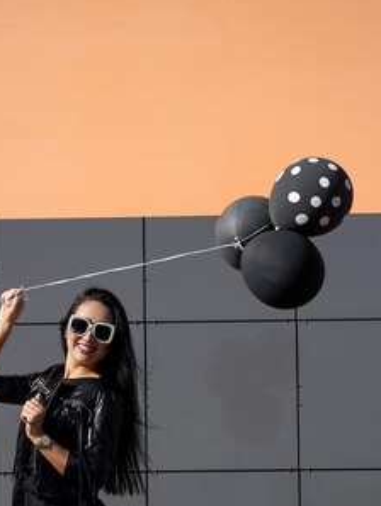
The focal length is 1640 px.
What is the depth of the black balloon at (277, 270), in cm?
572.7
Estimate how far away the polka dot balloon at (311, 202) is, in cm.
581.2
